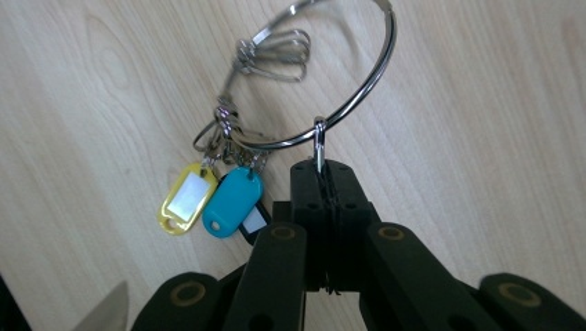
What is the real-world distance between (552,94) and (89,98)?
0.253 m

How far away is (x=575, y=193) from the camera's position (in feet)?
0.525

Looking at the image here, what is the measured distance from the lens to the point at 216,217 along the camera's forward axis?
6.14 inches

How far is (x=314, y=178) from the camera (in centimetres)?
10.6

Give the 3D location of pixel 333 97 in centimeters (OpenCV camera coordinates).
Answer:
(2.3, -3.8, 16.3)

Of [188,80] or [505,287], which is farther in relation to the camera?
[188,80]

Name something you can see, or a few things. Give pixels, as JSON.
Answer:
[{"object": "thin steel key ring", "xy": [355, 101]}]

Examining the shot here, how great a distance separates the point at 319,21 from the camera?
15.8cm

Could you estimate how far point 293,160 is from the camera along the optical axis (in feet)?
0.554

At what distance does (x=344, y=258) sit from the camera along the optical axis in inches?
3.21

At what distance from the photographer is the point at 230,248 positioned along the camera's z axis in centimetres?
17.6

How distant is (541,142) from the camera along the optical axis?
15.8 cm

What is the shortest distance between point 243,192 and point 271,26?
0.090 m

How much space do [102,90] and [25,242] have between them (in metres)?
0.108

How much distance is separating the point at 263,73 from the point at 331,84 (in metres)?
0.037

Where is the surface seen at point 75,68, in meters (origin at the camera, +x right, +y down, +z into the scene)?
(-0.124, -0.056, 0.170)

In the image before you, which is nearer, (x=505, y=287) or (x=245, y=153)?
(x=505, y=287)

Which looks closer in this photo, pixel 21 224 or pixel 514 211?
pixel 514 211
